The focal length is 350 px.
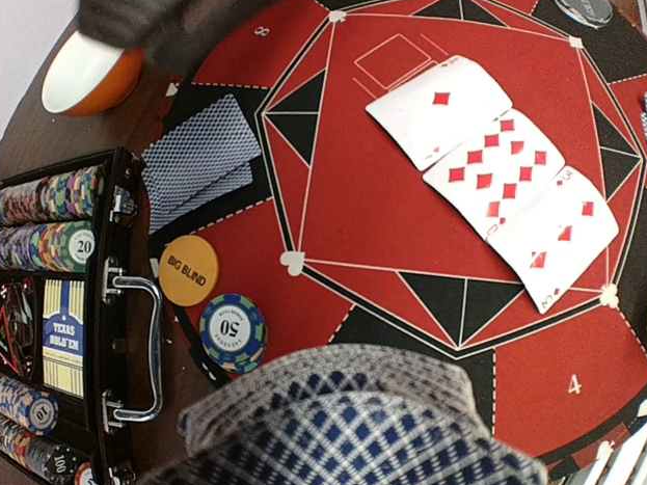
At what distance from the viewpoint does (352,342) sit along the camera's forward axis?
19.8cm

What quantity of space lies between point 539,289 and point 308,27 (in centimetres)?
25.7

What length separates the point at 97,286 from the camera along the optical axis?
0.678 feet

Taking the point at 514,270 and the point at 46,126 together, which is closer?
the point at 514,270

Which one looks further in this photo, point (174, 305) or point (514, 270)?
point (174, 305)

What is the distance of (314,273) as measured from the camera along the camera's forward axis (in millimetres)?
210

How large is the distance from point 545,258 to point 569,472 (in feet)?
0.474

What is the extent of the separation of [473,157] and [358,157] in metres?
0.073

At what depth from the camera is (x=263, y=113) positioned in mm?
239

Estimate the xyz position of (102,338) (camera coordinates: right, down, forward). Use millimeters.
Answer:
(-155, 66, 205)

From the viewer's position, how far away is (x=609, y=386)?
0.158 m

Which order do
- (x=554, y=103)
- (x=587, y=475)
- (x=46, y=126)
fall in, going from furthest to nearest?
(x=46, y=126), (x=554, y=103), (x=587, y=475)

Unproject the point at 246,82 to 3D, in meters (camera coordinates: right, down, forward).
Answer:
(-0.060, -0.125, 0.249)

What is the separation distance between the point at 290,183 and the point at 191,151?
0.083m

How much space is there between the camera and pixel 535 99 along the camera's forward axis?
20.3 cm

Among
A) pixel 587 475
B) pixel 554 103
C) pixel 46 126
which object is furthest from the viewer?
pixel 46 126

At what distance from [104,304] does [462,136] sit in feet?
0.879

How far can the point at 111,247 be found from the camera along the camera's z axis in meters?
0.219

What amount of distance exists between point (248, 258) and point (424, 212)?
0.372 ft

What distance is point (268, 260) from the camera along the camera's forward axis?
21.7cm

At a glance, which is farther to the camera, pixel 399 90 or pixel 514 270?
pixel 399 90

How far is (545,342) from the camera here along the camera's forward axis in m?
0.175

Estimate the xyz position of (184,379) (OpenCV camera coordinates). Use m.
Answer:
(-0.097, 0.094, 0.216)
